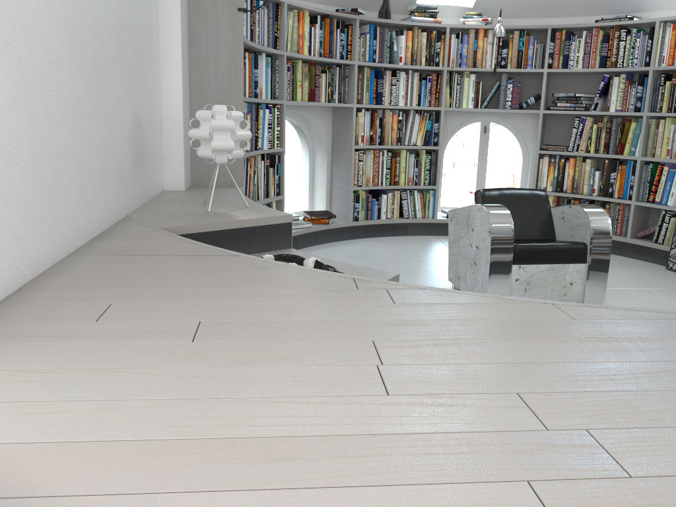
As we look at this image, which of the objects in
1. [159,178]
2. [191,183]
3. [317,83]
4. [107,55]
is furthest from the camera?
[317,83]

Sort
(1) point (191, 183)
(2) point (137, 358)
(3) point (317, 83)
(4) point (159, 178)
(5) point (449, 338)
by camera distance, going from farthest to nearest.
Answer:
(3) point (317, 83)
(1) point (191, 183)
(4) point (159, 178)
(5) point (449, 338)
(2) point (137, 358)

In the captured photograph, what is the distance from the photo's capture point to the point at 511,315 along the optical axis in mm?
1521

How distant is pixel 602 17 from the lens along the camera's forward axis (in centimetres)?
550

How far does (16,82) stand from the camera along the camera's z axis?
1592 mm

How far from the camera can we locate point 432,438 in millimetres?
930

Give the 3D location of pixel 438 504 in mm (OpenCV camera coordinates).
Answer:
(132, 354, 773)

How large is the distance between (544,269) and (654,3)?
10.1ft

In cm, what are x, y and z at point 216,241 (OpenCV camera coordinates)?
(-55, 3, 268)

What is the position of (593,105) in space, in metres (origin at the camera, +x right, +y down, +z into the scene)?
(2.34, -1.19, 5.36)

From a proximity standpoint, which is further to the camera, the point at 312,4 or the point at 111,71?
the point at 312,4

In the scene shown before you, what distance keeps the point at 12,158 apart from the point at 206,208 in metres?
1.47

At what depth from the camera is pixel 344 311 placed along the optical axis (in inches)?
59.7

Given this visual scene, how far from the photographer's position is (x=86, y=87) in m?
2.17

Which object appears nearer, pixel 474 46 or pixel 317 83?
pixel 317 83

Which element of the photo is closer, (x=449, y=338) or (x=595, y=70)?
(x=449, y=338)

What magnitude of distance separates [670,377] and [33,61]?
1825 millimetres

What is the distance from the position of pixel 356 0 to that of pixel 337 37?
53 cm

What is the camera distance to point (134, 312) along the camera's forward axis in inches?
57.4

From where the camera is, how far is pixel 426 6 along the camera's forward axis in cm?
551

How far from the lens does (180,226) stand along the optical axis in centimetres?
255

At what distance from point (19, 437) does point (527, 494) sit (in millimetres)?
754

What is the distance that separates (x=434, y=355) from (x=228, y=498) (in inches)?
23.7
